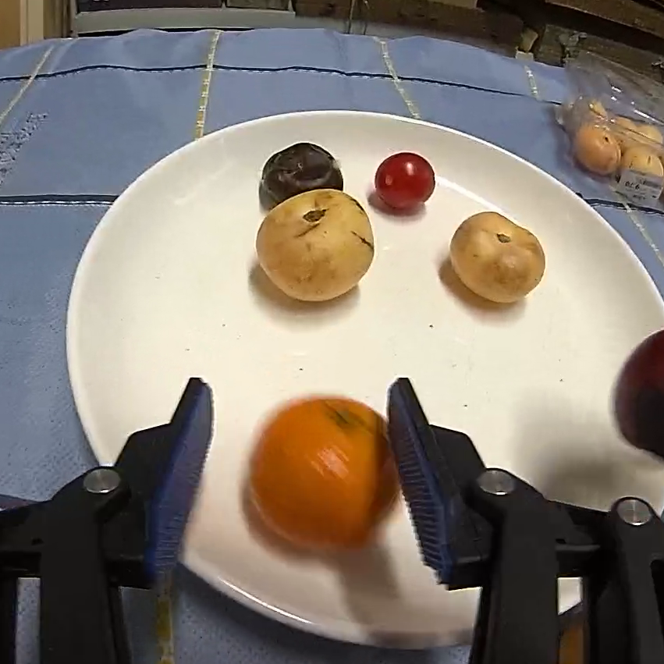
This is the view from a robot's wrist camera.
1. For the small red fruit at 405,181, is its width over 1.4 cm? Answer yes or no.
yes
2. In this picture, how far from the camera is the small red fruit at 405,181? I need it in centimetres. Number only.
23.4
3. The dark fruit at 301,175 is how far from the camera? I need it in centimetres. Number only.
22.8
